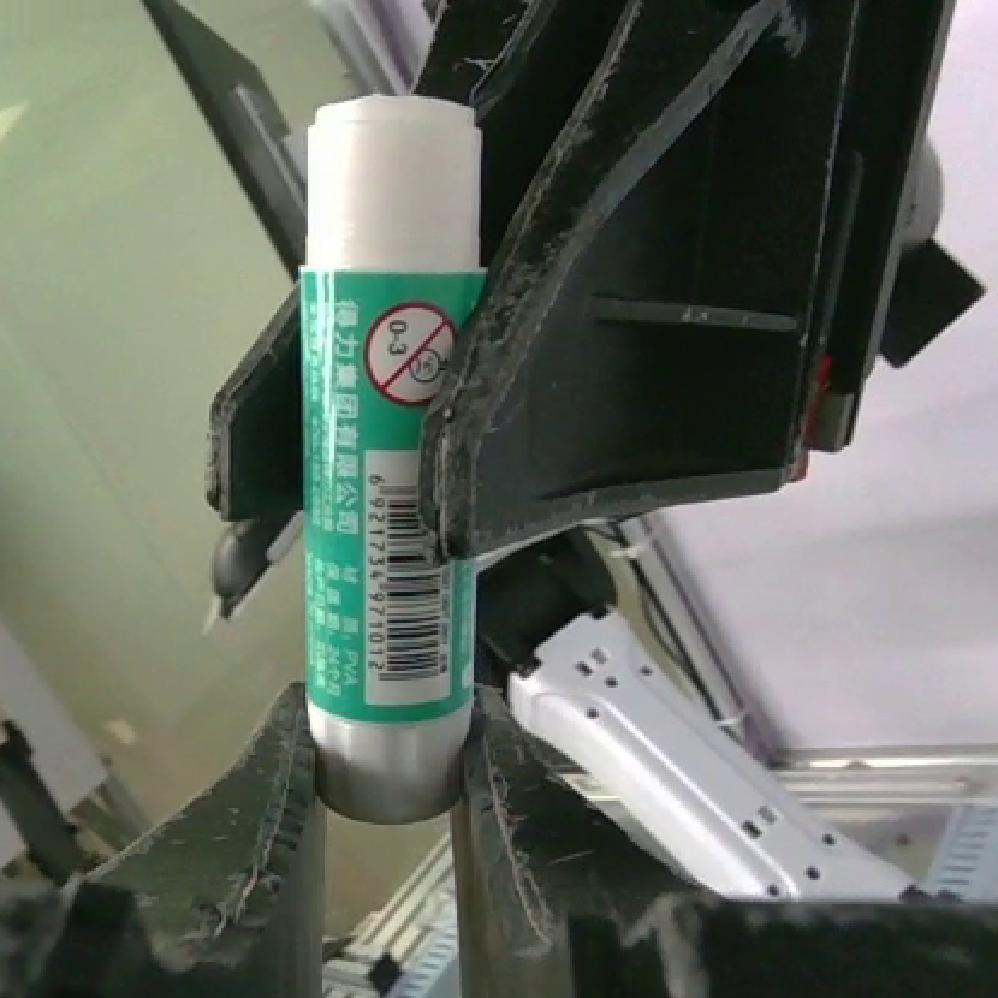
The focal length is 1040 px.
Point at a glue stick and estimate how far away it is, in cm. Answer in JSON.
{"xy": [393, 145], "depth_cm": 9.9}
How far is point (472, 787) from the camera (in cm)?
10.0
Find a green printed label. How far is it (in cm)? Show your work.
Position in the image: (385, 602)
Edge pixels: (385, 722), (392, 275)
Span in the image = √((392 - 385)² + (722 - 275)²) = 447 px
Actual span ≈ 4.6 cm
Depth = focal length · actual span / span in the image = 1040 · 4.6 / 447 = 10.7 cm
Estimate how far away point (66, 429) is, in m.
1.532
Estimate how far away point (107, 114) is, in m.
1.144
